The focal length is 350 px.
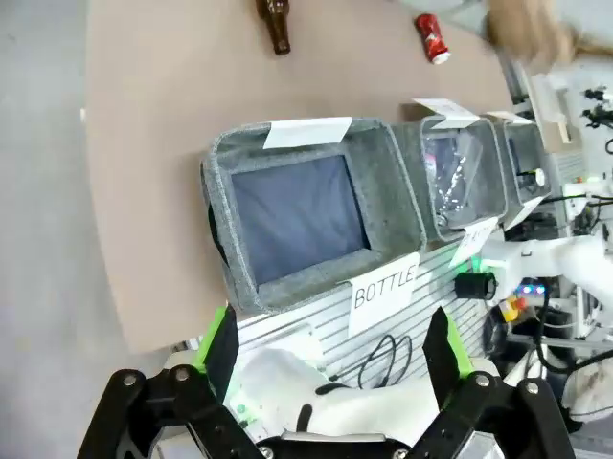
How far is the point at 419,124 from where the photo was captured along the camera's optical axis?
1.809 ft

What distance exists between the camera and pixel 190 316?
1.422ft

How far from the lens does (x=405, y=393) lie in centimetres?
40.6

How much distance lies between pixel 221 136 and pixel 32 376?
47.79 inches

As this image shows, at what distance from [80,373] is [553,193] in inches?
95.38

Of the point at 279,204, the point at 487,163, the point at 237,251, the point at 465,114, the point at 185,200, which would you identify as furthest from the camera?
the point at 487,163

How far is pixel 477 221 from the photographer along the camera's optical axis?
655mm

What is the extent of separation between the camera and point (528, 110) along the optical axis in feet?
5.311

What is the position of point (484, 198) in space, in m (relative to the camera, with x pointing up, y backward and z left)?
(0.085, -0.737, -0.412)

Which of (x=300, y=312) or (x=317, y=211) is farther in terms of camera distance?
(x=300, y=312)

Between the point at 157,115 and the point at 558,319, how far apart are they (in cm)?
239.0

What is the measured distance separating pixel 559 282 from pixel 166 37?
229.4cm

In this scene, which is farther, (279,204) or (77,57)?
(77,57)

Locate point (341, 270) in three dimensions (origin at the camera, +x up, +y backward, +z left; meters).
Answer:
(-0.053, -0.520, -0.051)

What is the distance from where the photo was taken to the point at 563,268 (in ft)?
2.462

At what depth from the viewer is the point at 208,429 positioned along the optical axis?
7.6 cm

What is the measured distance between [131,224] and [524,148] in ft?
3.497

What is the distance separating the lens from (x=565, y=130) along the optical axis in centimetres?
172.1

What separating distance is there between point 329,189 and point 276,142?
0.470 feet

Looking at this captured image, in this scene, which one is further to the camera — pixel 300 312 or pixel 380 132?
pixel 300 312

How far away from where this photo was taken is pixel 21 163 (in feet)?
3.077

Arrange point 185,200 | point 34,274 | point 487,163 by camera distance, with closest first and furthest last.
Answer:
1. point 185,200
2. point 487,163
3. point 34,274

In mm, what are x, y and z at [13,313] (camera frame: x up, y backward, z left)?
(-278, -892, 1040)
